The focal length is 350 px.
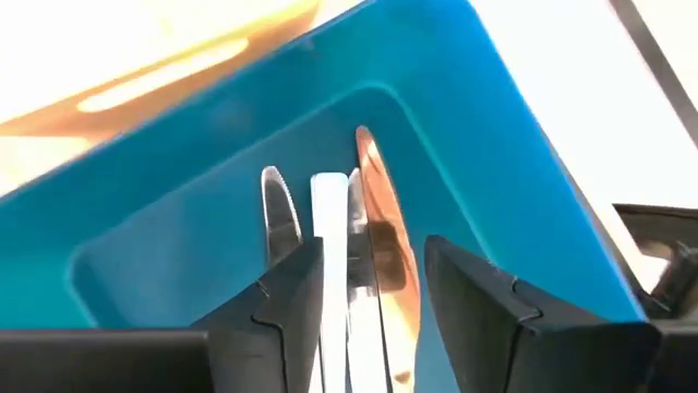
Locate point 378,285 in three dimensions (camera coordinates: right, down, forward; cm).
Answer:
(1.4, 4.0, 15.7)

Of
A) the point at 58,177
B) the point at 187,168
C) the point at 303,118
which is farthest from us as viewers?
the point at 303,118

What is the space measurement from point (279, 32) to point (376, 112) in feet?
0.182

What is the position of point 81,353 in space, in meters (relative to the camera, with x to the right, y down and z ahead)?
(-0.025, 0.015, 0.033)

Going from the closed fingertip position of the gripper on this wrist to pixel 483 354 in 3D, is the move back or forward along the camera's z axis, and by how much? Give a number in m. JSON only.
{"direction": "back", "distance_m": 0.036}

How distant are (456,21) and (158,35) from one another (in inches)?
4.75

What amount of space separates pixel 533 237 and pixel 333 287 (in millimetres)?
82

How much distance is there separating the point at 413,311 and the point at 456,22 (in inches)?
4.67

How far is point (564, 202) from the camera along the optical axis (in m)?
0.113

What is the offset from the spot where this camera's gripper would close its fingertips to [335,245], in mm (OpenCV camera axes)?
(-15, 3, 38)

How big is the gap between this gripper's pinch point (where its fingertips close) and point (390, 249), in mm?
51

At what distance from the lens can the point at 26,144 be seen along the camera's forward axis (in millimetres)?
145

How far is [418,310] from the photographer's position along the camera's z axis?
162 millimetres

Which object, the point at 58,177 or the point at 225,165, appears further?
the point at 225,165

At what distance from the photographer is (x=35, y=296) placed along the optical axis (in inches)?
5.27

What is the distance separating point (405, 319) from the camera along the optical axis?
0.160 metres

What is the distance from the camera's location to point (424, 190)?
0.169 m

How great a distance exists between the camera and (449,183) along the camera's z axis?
0.169 metres

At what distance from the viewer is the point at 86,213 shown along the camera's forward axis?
0.399 feet

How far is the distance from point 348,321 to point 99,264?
0.353ft

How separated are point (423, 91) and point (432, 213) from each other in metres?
0.057

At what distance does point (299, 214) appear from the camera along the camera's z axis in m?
0.160

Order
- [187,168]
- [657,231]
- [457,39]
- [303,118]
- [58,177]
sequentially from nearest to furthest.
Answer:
[58,177], [457,39], [187,168], [303,118], [657,231]

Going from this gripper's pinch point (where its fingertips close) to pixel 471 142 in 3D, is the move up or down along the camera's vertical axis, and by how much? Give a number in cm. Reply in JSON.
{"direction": "up", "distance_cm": 3.9}

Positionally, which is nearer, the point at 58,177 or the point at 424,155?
the point at 58,177

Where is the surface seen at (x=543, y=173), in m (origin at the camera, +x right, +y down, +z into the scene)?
(0.064, -0.007, 0.114)
